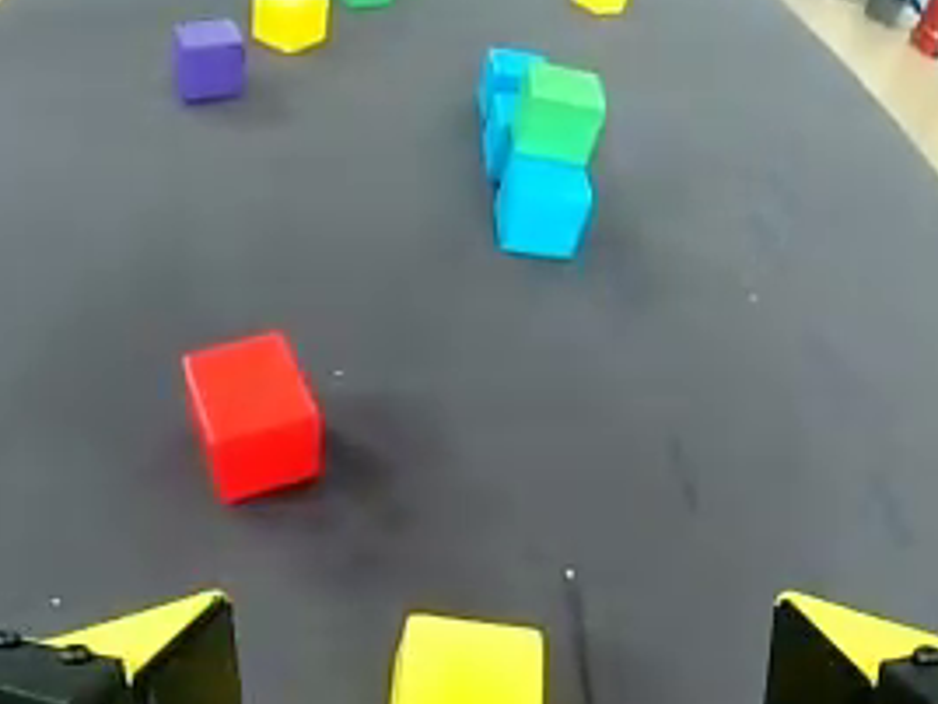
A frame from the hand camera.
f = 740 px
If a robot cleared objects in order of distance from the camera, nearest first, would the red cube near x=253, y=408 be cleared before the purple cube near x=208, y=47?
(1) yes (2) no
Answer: (1)
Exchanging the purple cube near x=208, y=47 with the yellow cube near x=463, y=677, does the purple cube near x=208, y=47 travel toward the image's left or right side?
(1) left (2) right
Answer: (2)
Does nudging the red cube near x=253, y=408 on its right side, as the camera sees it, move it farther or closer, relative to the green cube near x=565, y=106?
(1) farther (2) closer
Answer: (1)
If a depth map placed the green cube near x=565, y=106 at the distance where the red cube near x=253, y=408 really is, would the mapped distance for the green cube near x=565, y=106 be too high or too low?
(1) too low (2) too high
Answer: (1)
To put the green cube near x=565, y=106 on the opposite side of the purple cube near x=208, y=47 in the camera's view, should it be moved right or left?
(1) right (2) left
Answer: (2)
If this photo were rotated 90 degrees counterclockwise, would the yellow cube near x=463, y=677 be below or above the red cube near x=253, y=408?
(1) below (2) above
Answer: (2)
